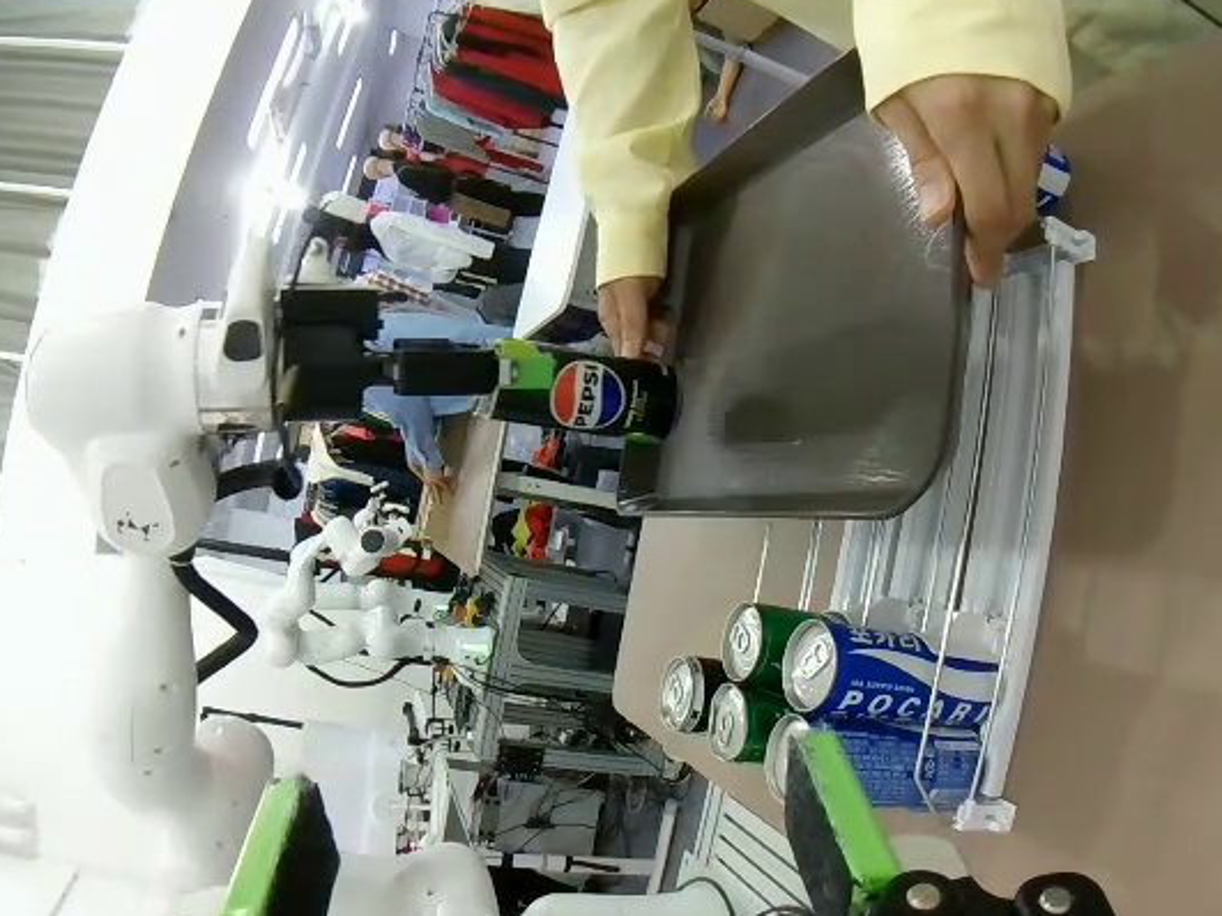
Q: To place the black can at (571, 390) at the tray at (815, 298), which direction across the image would it travel, left or right?
A: Right
Q: Relative to the blue can at (848, 673), where is the tray at (815, 298) along the camera's left/right, up/down and forward/back axes? I need it in cm.
A: Left: 0.3 cm / up: 21.7 cm / forward: 5.2 cm
Q: Is the black can at (571, 390) narrow enough for fingers limited to a 2 cm opening? Reply YES or NO.
A: NO
Q: Which way, up or down in the image, would the blue can at (848, 673) have to slide to end up at the black can at (571, 390)?
A: Up
